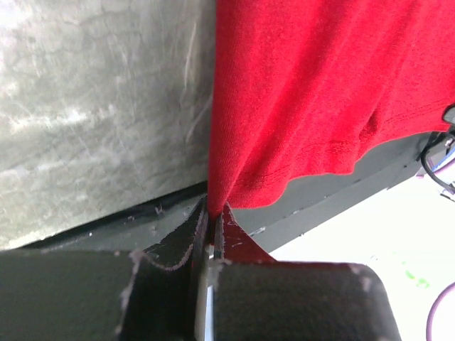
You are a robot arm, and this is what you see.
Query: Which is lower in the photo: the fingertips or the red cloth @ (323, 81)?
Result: The fingertips
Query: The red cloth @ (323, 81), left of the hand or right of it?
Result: Right
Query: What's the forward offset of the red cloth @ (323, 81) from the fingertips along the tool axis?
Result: 3.7 centimeters
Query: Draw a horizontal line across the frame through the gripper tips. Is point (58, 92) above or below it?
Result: Above
